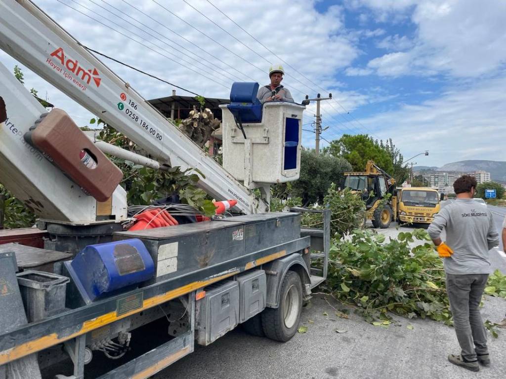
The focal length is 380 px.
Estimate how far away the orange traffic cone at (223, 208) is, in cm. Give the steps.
Endpoints: (214, 204), (237, 202)
Actual span ~ 29.2 cm
Apparent span = sqrt((237 - 214)**2 + (204 - 202)**2) = 23 px
Depth = focal length * actual span / apparent span = 380 * 29.2 / 23 = 482.4 cm
